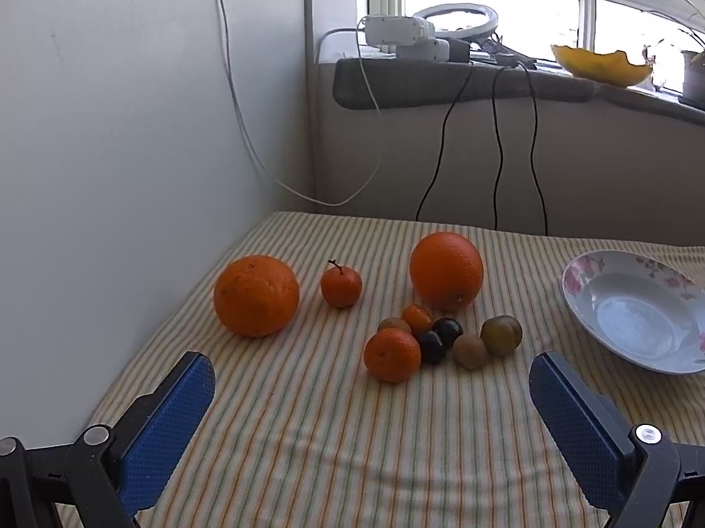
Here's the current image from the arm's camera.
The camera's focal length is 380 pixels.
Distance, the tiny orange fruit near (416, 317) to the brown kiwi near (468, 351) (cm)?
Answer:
5.3
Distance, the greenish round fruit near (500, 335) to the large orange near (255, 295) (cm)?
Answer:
19.0
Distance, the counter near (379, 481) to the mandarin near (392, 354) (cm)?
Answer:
8.8
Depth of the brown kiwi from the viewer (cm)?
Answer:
26.6
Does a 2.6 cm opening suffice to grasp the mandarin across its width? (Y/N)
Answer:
N
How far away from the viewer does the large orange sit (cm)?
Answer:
28.1
